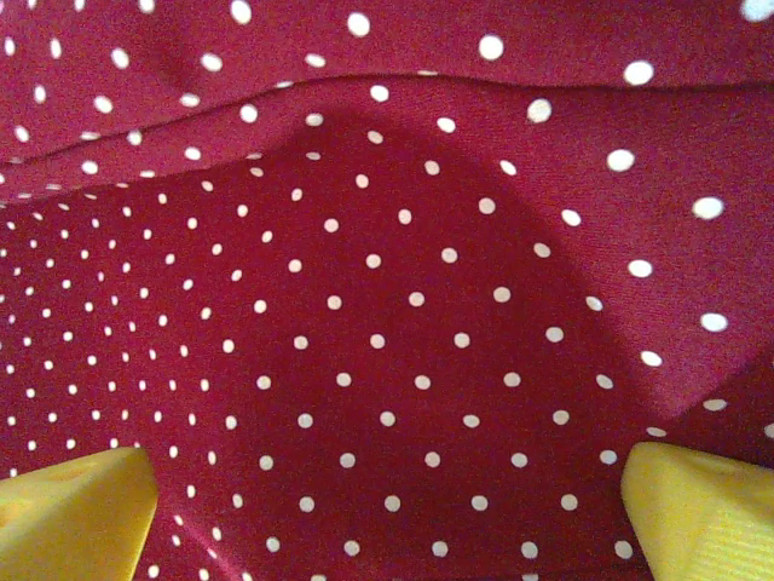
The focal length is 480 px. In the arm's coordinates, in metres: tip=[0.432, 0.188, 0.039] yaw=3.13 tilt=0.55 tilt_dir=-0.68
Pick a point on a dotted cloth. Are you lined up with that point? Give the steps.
Dotted cloth: at (399, 315)
Going straight down, the gripper lands at: (419, 438)
Gap right in the picture: about -0.006 m
Gap up in the picture: about 0.028 m
Picture right, in the arm's axes = (cos(yaw), sin(yaw)) = (cos(3.13), sin(3.13)) = (-1.000, 0.012)
Picture up, in the arm's axes = (-sin(yaw), cos(yaw)) = (-0.012, -1.000)
Move = gap right * picture right + gap up * picture up = -0.006 * (-1.000, 0.012) + 0.028 * (-0.012, -1.000) = (0.006, -0.028) m
Goal = tip + move = (0.432, 0.188) + (0.006, -0.028) = (0.438, 0.160) m
Length of the move = sqrt(0.006^2 + (-0.028)^2) = 0.029 m
Lined up (within 0.02 m)? 0.029 >= 0.02, so no
